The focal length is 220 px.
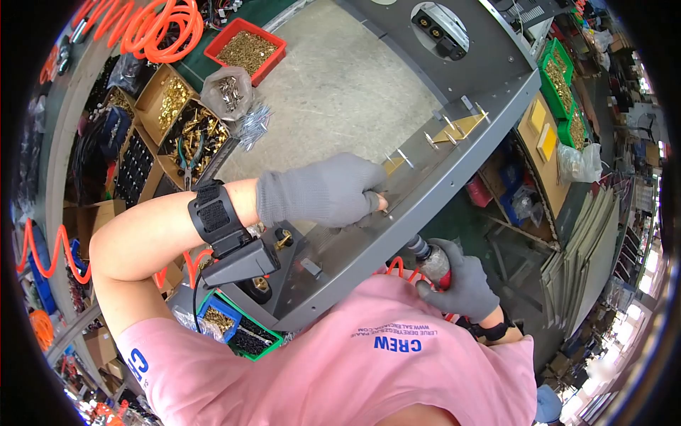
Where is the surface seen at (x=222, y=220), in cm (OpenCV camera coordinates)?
(-9.0, 0.8, 14.2)

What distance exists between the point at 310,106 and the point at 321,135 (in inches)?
3.06

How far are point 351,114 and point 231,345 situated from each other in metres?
0.72

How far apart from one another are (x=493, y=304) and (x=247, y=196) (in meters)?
0.34

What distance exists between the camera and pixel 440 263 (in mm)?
251

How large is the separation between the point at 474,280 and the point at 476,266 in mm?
23

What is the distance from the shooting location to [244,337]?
505 mm

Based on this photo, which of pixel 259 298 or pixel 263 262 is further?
pixel 259 298

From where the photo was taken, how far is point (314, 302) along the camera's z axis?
0.22 meters

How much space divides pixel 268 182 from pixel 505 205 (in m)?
1.31

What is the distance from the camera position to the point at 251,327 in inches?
19.12

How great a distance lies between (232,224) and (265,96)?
42.8cm

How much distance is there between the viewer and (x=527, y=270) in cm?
172.1

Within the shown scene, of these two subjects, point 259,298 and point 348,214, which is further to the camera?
point 259,298

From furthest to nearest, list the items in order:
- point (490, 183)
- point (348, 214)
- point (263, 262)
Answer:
point (490, 183)
point (348, 214)
point (263, 262)

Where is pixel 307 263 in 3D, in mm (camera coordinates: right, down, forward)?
(-45, 63, 247)

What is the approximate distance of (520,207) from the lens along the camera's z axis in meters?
0.94

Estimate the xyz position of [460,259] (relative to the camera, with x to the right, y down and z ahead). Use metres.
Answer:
(0.150, 0.065, 0.251)

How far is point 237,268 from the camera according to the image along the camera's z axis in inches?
6.20

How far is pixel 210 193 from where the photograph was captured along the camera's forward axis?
0.445 ft

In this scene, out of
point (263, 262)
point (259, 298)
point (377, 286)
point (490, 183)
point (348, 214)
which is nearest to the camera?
point (263, 262)

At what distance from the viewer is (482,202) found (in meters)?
1.18

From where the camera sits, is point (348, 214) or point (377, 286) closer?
point (348, 214)
